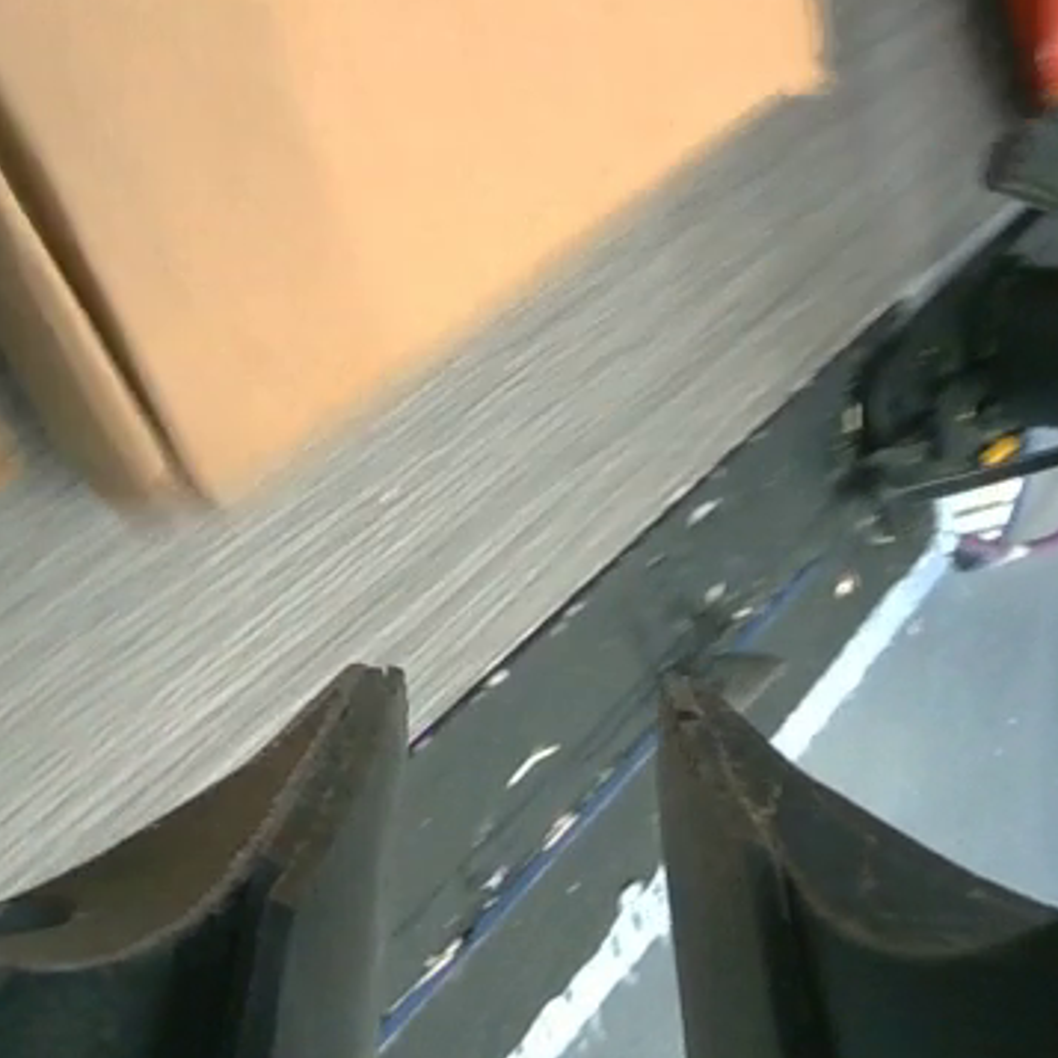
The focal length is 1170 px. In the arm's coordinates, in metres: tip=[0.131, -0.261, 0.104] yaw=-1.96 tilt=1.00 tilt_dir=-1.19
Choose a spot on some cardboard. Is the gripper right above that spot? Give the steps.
Cardboard: at (238, 114)
Going straight down, the gripper lands at: (140, 564)
Error right in the image ≈ 0.002 m
Error up in the image ≈ 0.075 m
Image right, in the arm's axes = (cos(yaw), sin(yaw)) = (cos(-1.96), sin(-1.96)) = (-0.379, -0.925)
Image up, in the arm's axes = (-sin(yaw), cos(yaw)) = (0.925, -0.379)
Move = error right * image right + error up * image up = 0.002 * (-0.379, -0.925) + 0.075 * (0.925, -0.379) = (0.069, -0.030) m
Target = tip + move = (0.131, -0.261) + (0.069, -0.030) = (0.200, -0.291) m
Distance to move = sqrt(0.069^2 + (-0.030)^2) = 0.075 m
Lined up (within 0.02 m)? 0.075 >= 0.02, so no
